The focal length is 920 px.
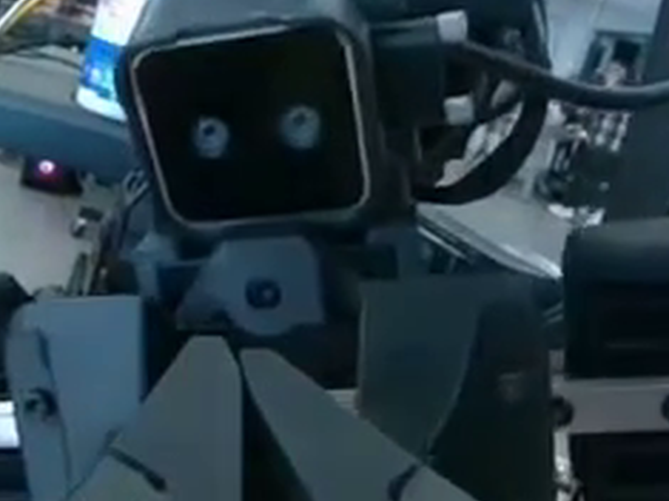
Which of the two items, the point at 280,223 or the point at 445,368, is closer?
the point at 445,368

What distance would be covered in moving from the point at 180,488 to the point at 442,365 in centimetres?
8.9

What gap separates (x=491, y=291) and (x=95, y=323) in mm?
68

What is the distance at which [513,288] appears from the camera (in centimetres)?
16.1

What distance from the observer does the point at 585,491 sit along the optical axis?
18.4cm

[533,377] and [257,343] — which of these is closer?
[533,377]

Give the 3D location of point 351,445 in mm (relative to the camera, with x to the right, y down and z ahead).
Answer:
(1, 17, 81)

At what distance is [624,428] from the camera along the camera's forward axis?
18.0 cm

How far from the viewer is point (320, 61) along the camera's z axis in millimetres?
172

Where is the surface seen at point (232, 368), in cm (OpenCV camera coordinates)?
(-1.1, 1.2, 9.7)

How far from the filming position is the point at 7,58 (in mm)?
999

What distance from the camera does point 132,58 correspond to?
0.562 ft

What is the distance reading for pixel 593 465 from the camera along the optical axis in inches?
7.19

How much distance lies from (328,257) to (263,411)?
0.329ft

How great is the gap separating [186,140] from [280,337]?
1.70 inches

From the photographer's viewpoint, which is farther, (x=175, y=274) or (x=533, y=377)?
(x=175, y=274)

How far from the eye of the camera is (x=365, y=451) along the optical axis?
0.261 feet

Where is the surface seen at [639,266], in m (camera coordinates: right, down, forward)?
(0.051, 0.003, 0.172)

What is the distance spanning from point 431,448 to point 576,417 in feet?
0.145

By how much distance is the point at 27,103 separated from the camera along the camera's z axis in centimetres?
86.4
